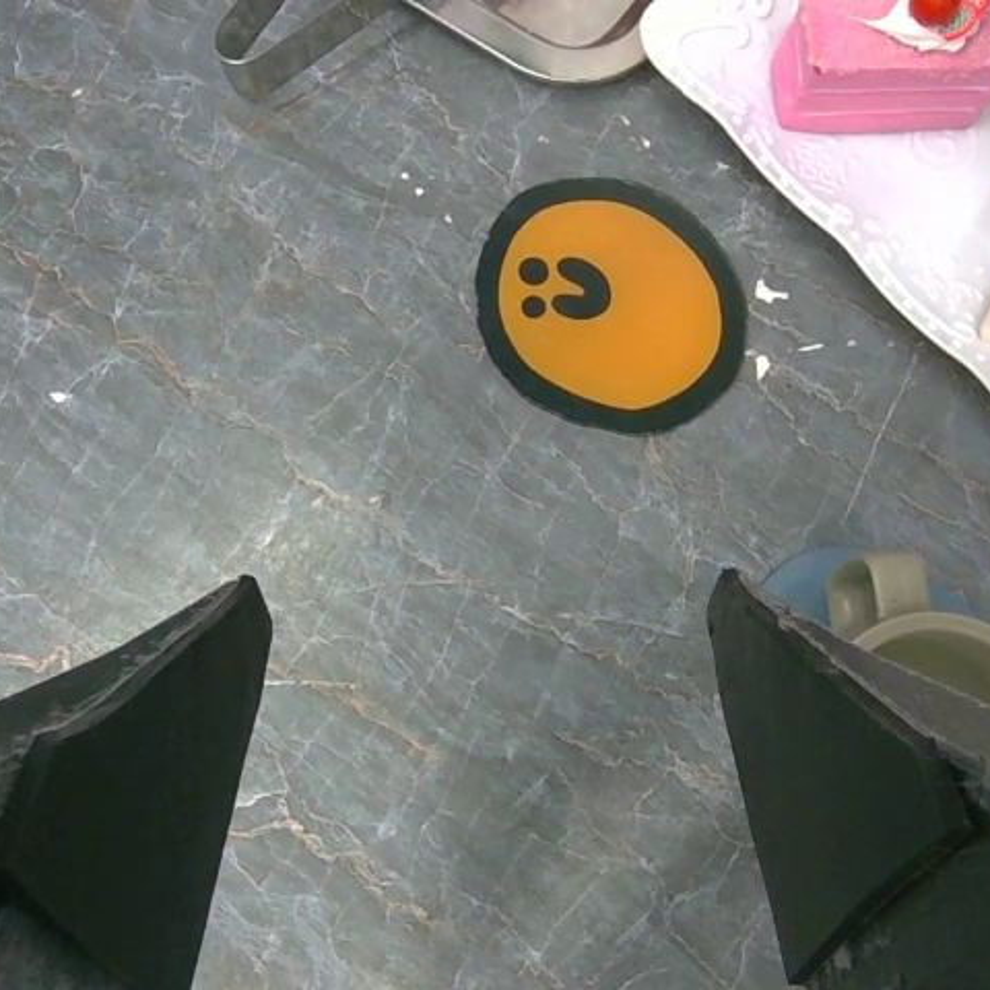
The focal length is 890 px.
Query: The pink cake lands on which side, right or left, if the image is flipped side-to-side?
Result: Left.
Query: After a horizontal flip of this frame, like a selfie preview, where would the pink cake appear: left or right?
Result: Left.
